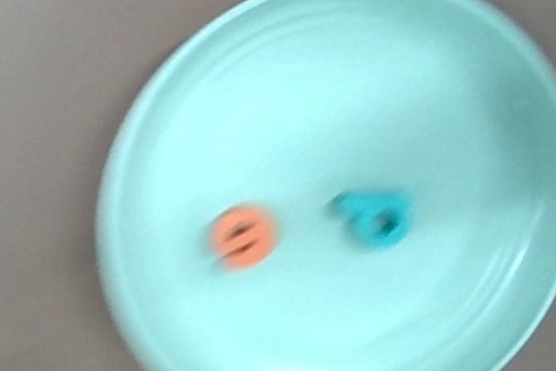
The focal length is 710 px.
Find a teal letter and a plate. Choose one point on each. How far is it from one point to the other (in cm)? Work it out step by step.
Teal letter: pixel (373, 217), depth ~ 31.0 cm
Plate: pixel (413, 96), depth ~ 29.9 cm
Difference in the image plane ~ 5.4 cm
Depth difference = 31.0 - 29.9 = 1.1 cm
Total distance = sqrt(difference in the image plane**2 + depth difference**2) = sqrt(5.4**2 + 1.1**2) = 5.5 cm
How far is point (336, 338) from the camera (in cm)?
32.4
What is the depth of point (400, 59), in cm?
29.3
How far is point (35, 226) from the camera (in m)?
0.29
